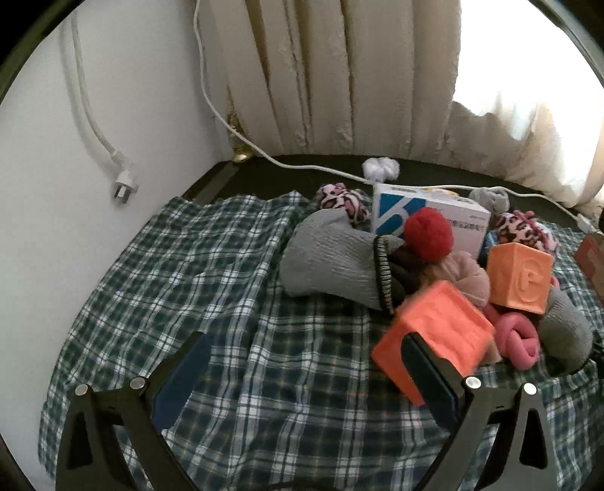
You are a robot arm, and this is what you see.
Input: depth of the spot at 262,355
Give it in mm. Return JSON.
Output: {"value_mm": 148}
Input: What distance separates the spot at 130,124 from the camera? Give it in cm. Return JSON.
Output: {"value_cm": 21.9}
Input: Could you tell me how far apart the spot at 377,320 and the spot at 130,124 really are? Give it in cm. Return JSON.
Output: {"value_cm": 40.3}
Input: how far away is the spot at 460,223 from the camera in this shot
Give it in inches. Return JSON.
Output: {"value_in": 6.5}
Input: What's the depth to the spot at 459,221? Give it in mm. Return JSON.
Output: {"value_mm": 166}
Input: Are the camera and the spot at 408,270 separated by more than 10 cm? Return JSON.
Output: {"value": true}
